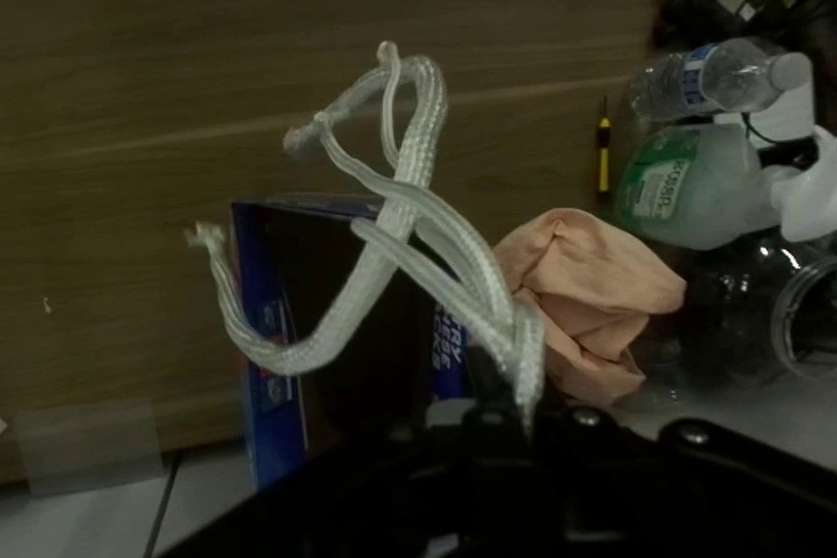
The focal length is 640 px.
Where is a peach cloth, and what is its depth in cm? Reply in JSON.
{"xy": [580, 269], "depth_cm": 61.8}
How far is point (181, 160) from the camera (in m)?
0.63
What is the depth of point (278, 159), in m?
0.64
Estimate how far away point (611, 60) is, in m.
0.68
